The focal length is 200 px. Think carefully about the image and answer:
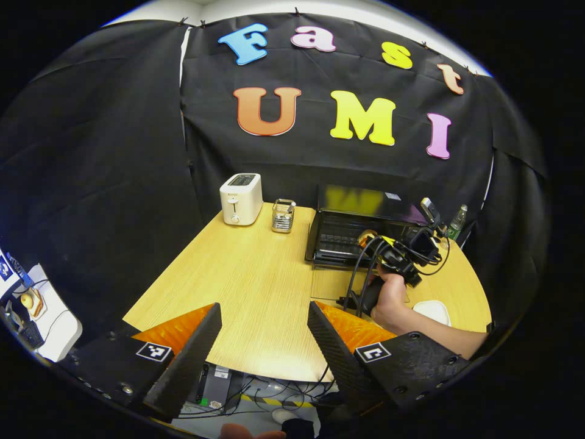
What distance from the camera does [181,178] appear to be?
0.811m

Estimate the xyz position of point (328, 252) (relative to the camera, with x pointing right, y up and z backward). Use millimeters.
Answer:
(106, -105, -546)

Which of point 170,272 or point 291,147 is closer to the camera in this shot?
point 170,272

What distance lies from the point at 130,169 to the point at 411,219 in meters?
0.943

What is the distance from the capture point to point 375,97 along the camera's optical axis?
707 millimetres

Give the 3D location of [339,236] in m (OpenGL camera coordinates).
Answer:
(0.146, -0.060, -0.591)

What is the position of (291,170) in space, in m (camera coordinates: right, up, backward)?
(-0.001, 0.271, -0.922)

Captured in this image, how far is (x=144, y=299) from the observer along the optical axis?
0.354 metres

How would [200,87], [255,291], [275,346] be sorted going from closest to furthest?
[275,346] < [255,291] < [200,87]

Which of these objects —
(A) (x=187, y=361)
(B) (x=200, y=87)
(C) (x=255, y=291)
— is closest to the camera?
(A) (x=187, y=361)

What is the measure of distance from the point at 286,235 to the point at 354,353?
2.041ft

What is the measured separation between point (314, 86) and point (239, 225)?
0.801 metres

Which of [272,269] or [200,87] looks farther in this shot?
[200,87]

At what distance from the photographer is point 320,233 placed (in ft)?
1.659

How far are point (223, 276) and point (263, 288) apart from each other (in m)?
0.119

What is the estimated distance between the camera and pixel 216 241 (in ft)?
2.060

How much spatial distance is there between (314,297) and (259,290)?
0.456 feet

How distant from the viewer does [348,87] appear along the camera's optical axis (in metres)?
0.701

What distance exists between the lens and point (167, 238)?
79.6 cm

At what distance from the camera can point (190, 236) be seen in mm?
964

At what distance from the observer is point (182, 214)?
874mm

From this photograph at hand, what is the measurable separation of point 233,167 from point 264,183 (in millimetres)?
183
